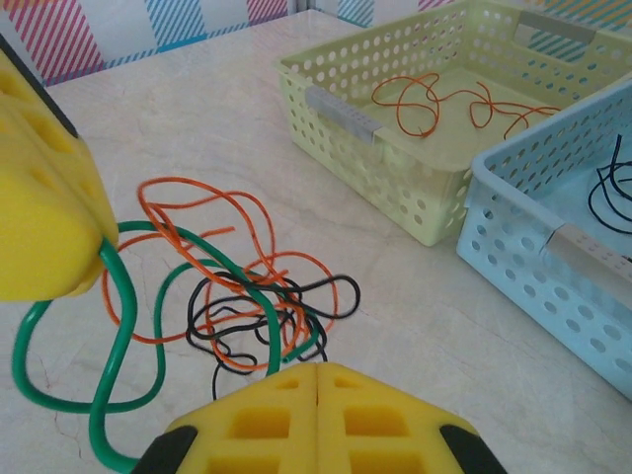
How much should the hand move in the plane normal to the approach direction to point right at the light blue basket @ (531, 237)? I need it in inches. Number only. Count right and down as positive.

4.8, 0.9

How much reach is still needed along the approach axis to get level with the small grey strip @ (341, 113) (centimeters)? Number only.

22.2

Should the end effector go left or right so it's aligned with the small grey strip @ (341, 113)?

right

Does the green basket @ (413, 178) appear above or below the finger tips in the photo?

Above

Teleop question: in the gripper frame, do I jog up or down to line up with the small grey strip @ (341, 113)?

up

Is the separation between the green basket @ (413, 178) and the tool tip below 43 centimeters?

Yes

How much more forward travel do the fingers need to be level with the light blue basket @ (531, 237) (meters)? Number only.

0.126

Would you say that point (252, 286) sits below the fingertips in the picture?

No

